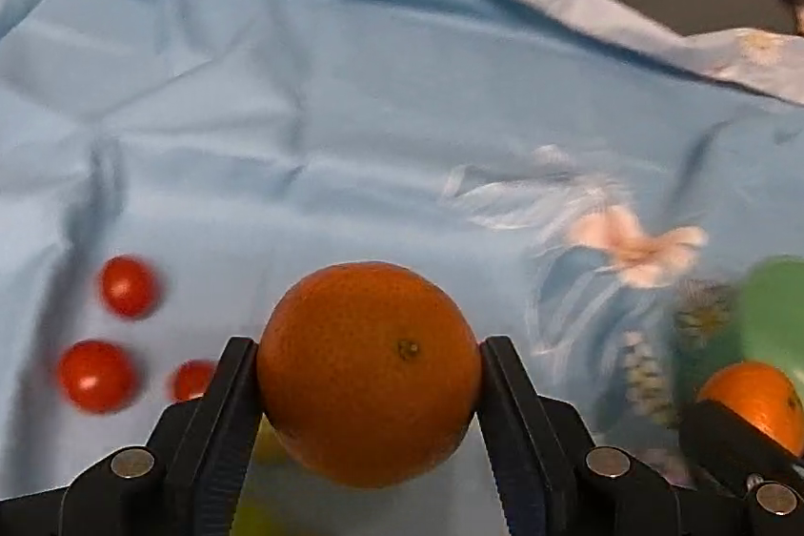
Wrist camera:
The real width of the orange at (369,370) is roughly 4 cm.
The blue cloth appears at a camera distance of 38 cm.
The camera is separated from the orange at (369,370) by 10 cm.
